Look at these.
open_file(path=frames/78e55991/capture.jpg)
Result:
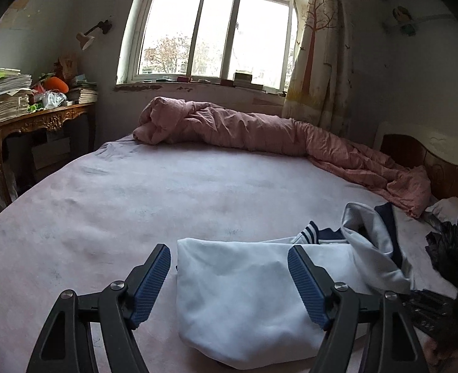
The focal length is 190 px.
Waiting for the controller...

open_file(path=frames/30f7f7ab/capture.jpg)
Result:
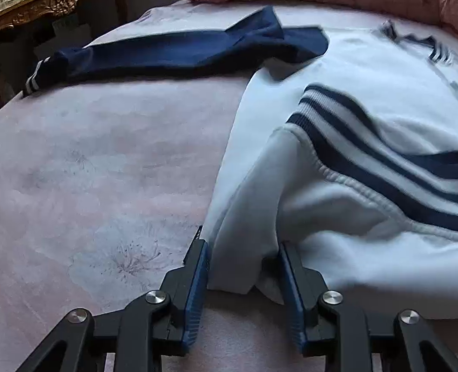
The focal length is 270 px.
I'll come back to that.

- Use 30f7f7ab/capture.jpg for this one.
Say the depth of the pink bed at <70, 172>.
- 18.6 cm
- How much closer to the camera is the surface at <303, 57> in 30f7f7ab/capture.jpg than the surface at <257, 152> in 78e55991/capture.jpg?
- 71.9 cm
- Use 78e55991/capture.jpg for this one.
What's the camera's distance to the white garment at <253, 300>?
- 18.9 cm
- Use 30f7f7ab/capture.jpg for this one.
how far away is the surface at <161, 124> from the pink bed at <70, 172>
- 8.9 cm
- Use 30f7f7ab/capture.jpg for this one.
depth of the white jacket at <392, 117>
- 21.3 cm
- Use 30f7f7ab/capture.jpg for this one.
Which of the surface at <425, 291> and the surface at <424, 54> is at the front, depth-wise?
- the surface at <425, 291>
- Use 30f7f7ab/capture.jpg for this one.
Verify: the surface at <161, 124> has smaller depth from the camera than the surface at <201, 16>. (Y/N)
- Y
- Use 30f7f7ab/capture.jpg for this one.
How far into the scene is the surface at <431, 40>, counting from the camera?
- 40.1 cm
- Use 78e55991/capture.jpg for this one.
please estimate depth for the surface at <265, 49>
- 121.4 cm
